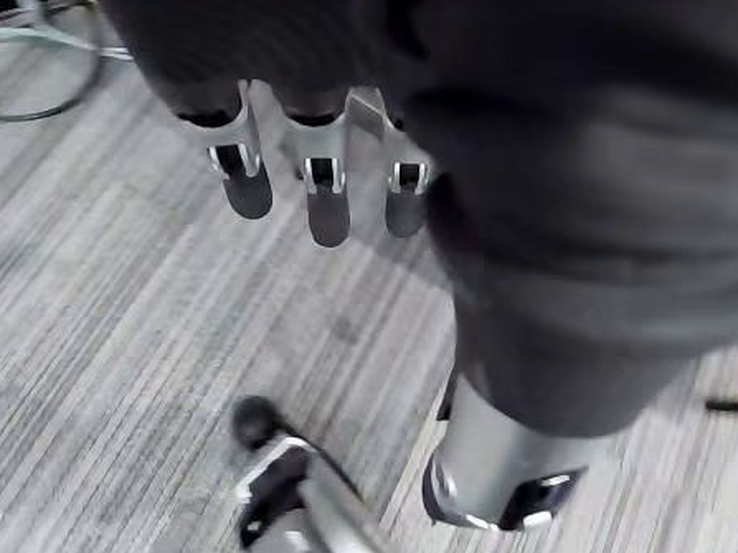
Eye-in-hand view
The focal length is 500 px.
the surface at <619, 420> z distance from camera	10.7 centimetres
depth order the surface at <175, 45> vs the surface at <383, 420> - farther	the surface at <383, 420>
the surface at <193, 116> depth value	10.9 centimetres
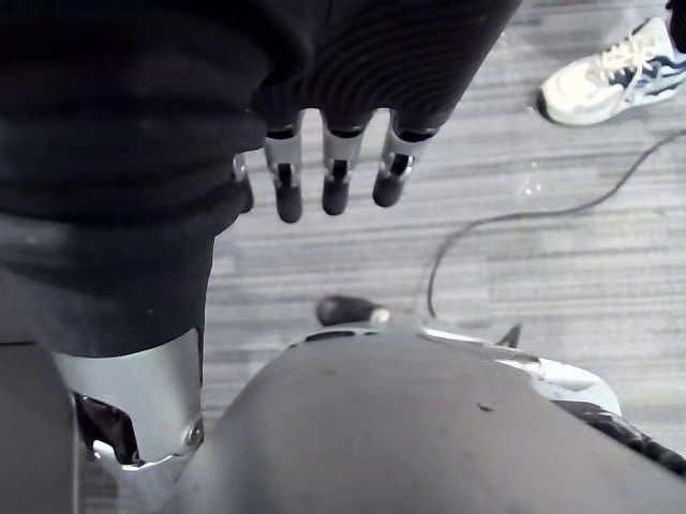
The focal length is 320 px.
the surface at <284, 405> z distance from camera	11.4 centimetres
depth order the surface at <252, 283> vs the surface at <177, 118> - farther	the surface at <252, 283>
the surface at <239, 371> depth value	61.9 centimetres
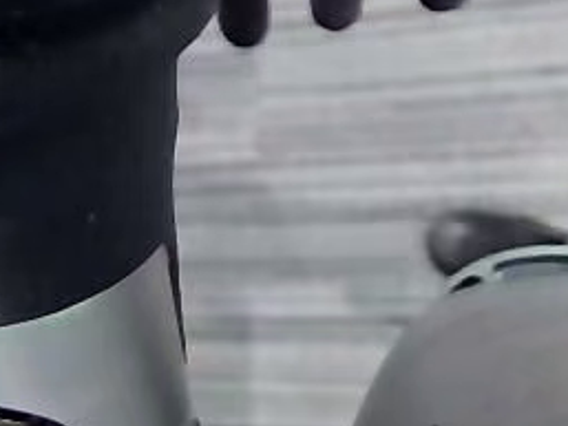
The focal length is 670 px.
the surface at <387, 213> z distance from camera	61.7 centimetres
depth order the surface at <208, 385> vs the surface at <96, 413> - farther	the surface at <208, 385>
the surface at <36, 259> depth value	6.7 centimetres
